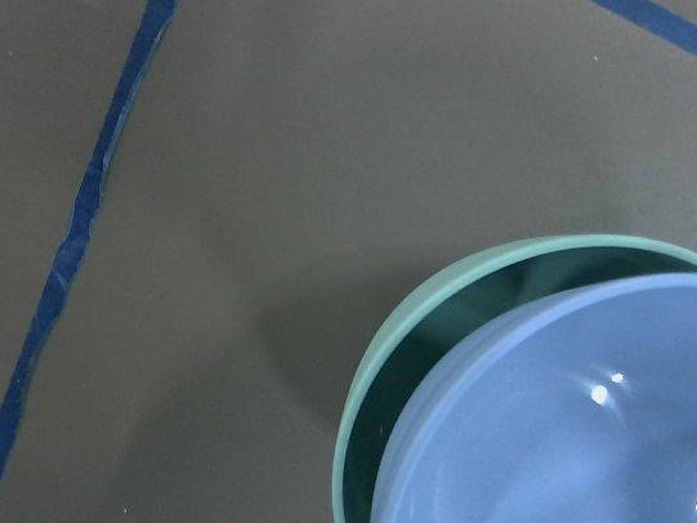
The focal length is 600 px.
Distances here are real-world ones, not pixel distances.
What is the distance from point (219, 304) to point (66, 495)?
3.94 inches

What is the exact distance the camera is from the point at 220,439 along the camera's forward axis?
239mm

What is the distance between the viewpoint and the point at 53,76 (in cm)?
20.7

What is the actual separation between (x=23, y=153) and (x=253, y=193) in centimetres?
8.3

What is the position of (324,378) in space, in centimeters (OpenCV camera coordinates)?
(-1.0, 4.6, 23.8)

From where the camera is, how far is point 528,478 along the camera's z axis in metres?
0.203

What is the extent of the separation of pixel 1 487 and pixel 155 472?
6.0 centimetres

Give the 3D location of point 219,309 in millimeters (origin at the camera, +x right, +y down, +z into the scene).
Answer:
(-50, 19, 229)

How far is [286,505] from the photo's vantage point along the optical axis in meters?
0.248

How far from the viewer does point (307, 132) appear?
0.219 meters

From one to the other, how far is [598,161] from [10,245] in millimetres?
224

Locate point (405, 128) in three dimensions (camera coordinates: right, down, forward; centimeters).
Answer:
(2.1, -5.0, 22.3)

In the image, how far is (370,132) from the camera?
0.727 ft

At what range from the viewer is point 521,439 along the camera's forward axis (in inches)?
7.97

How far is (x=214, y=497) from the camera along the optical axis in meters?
0.244

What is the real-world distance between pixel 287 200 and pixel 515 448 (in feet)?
0.387

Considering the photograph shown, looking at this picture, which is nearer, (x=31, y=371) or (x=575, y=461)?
(x=575, y=461)

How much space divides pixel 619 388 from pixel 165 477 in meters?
0.174

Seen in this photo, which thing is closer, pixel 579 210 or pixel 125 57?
pixel 125 57

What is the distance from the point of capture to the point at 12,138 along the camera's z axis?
0.687ft

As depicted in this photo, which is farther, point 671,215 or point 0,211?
point 671,215
